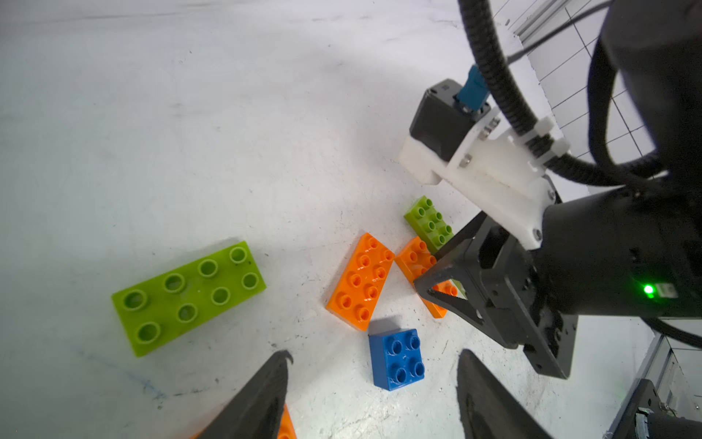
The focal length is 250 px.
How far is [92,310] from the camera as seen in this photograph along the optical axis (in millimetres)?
117

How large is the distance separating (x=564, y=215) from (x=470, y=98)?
7.3 centimetres

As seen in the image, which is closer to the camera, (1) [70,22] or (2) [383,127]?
(1) [70,22]

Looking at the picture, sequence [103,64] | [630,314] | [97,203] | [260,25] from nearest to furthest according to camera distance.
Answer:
[630,314], [97,203], [103,64], [260,25]

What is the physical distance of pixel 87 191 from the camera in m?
0.13

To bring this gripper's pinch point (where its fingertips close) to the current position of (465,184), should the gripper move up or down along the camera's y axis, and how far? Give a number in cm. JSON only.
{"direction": "up", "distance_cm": 6.8}

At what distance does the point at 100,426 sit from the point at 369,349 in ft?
0.46

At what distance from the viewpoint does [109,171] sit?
136 mm

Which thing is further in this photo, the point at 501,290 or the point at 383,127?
the point at 383,127

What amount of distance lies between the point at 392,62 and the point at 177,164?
26.2 centimetres

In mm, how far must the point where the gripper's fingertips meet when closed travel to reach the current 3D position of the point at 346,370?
85

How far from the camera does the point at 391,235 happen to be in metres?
0.22

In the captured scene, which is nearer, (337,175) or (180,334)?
(180,334)

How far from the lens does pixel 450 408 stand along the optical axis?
0.20m

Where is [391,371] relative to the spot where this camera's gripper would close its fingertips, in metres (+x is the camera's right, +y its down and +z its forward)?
(0.021, 0.043, 0.067)

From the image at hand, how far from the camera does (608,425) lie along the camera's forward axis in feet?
1.00

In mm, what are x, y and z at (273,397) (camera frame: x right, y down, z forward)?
(-28, 55, 81)

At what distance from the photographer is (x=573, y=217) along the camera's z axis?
0.12m

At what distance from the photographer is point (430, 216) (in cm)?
24.1

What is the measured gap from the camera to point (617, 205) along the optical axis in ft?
0.37

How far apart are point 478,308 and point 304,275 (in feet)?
0.37

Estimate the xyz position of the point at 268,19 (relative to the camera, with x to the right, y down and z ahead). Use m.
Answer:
(-0.083, -0.173, 0.226)

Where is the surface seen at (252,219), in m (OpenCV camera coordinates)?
(-0.072, 0.000, 0.165)

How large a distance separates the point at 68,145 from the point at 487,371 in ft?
0.72

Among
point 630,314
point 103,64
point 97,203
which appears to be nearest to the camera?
point 630,314

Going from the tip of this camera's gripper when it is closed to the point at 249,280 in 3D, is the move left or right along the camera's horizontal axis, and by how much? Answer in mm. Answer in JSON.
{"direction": "left", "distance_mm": 64}

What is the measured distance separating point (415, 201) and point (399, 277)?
0.08 m
